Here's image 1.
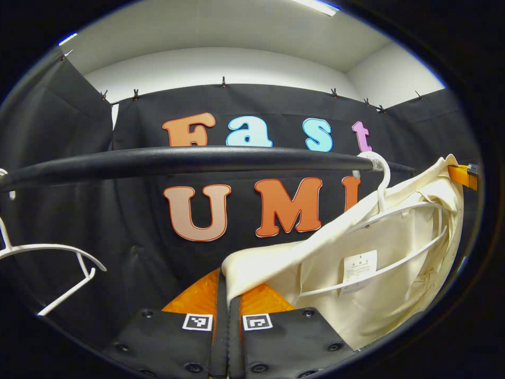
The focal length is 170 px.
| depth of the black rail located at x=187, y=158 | 97 millimeters. |
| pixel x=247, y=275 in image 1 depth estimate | 106 millimeters. |
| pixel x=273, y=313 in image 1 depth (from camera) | 64 millimeters. |
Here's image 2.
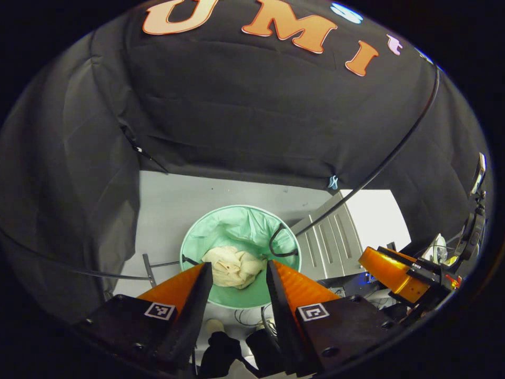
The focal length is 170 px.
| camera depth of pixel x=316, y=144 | 902 millimeters. |
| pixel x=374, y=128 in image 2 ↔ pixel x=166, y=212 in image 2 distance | 1451 millimeters. |
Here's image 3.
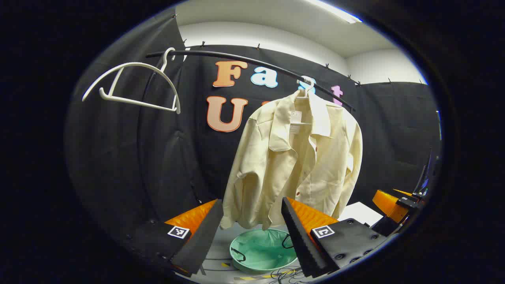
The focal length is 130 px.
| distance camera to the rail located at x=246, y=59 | 277 millimeters. |
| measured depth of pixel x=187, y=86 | 849 millimeters. |
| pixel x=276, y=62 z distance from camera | 928 millimeters. |
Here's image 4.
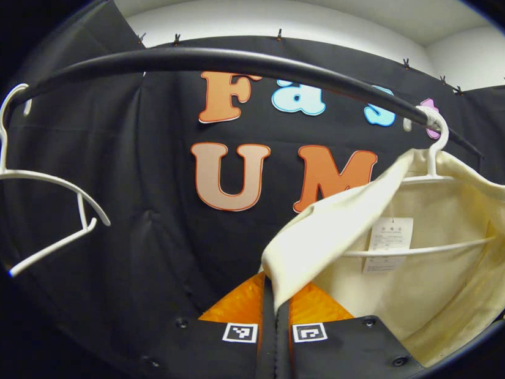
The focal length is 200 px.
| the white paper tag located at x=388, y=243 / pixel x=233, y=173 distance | 656 millimeters. |
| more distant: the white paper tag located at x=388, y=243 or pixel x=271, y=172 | Pixel x=271, y=172. |
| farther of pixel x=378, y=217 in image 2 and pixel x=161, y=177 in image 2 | Pixel x=161, y=177 in image 2. |
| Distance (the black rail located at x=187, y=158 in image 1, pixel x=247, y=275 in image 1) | 100 millimeters. |
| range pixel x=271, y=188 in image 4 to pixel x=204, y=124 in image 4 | 414 millimeters. |
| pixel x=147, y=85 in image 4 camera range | 717 millimeters. |
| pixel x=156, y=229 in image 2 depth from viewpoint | 938 millimeters. |
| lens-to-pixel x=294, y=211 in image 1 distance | 783 millimeters. |
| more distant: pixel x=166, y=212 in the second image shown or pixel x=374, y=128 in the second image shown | Pixel x=166, y=212 in the second image shown. |
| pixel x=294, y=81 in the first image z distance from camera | 905 millimeters. |
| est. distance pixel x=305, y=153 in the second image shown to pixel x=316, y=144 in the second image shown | 99 millimeters. |
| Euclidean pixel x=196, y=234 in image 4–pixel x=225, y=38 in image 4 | 1154 millimeters. |
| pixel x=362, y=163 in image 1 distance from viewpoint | 178 millimeters. |
